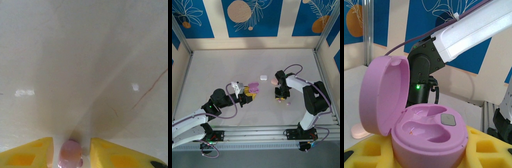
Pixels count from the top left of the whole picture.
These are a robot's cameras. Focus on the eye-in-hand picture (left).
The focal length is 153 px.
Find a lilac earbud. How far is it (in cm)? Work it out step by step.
Position in the image: (69, 156)
Edges: (59, 155), (81, 155)
Apparent size = 81 − 59 = 22 px
True size ≈ 1.4 cm
Depth = focal length × true size / apparent size = 153 × 1.4 / 22 = 9.7 cm
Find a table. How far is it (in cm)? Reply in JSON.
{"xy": [62, 55], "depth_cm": 7.3}
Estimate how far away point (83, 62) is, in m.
0.073
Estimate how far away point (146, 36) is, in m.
0.065
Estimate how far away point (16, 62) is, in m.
0.077
